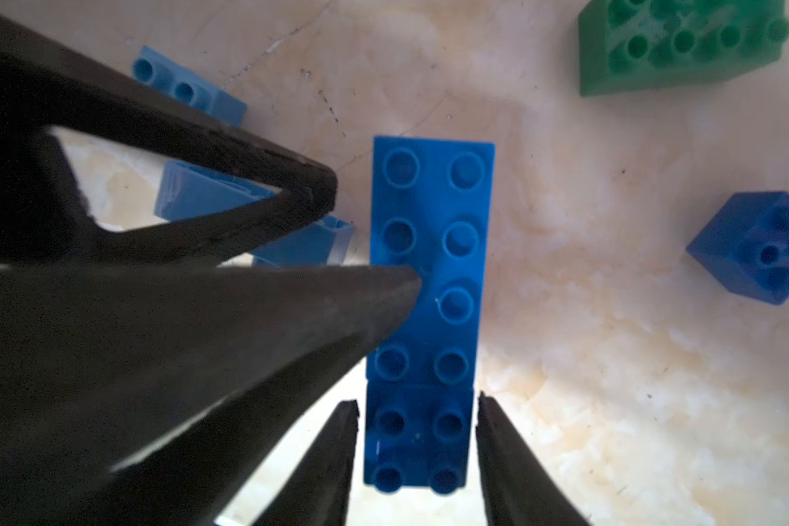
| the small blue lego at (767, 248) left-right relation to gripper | Right |
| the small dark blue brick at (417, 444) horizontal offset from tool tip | Right by 0.1 centimeters |
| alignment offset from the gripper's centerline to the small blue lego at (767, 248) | Right by 14.1 centimeters and up by 3.6 centimeters |
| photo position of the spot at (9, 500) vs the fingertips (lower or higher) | Lower |
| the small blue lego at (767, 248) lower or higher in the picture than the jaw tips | Higher |
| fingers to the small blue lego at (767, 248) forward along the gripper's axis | 4.7 centimeters |
